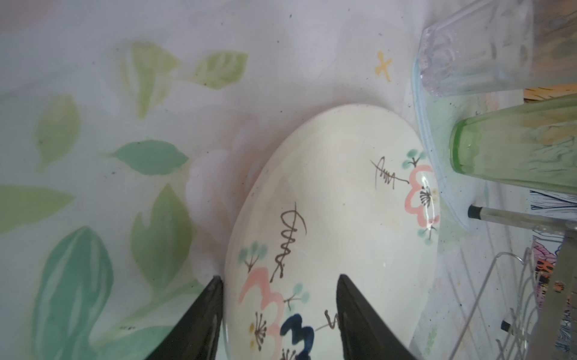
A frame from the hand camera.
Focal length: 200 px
teleop check: sideways distance from claw to the cream painted plate at column 339, row 211 (cm)?
Right 4.3 centimetres
How far ahead, along the approach direction, is the cream painted plate at column 339, row 211 from the gripper fingers (cm)?
5.5 centimetres
